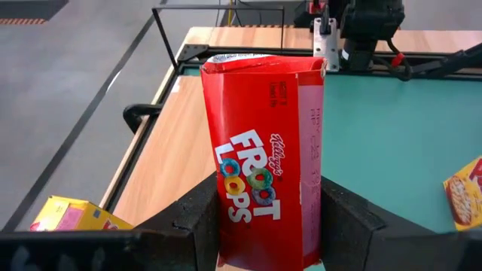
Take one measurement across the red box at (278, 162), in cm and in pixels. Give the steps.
Real size ≈ 3.4 cm
Edge pixels: (216, 161), (320, 164)
Size in the image = sqrt((320 - 216)^2 + (164 - 161)^2) = 104 px
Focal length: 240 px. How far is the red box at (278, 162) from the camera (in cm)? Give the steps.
Distance from the camera = focal length * real size / size in the image = 240 * 3.4 / 104 = 7.8 cm
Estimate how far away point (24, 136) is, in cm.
164.6
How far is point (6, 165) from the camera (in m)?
1.523
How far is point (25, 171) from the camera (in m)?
1.484
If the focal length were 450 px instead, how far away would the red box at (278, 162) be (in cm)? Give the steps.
Distance from the camera = focal length * real size / size in the image = 450 * 3.4 / 104 = 14.7 cm
